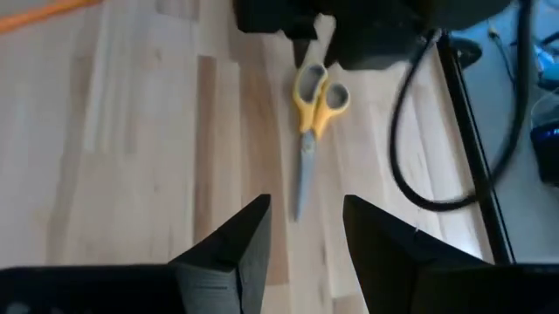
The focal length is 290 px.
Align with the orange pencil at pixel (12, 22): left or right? Left.
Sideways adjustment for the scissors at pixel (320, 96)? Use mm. Right by 32 millimeters.
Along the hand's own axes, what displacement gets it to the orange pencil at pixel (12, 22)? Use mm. Left by 229 millimeters, up by 78 millimeters, forward by 154 millimeters.
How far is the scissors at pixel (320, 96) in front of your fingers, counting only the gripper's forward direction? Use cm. 25.3 centimeters.
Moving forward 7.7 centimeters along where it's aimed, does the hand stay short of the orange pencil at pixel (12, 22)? Yes.
